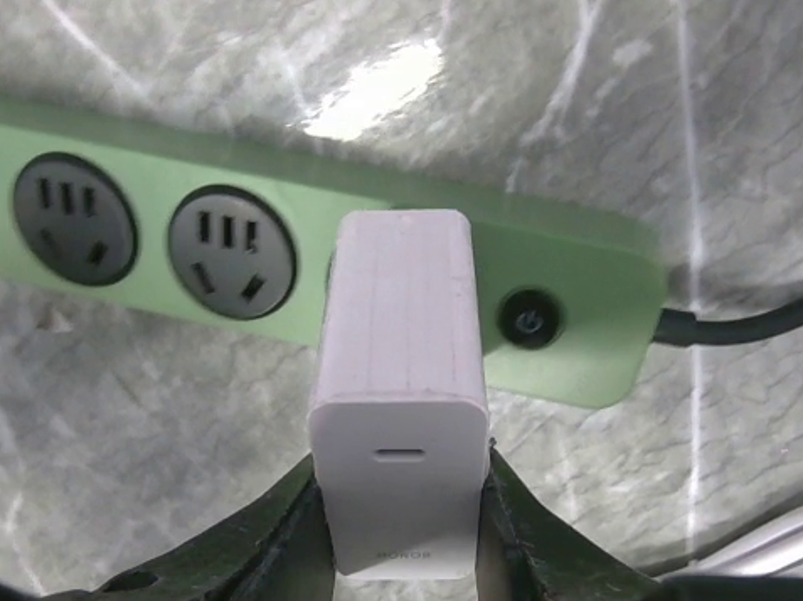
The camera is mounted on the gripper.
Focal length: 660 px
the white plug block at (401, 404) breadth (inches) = 1.1
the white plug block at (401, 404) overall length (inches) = 3.0
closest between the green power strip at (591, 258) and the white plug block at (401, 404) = white plug block
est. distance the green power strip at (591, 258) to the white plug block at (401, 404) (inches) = 3.0
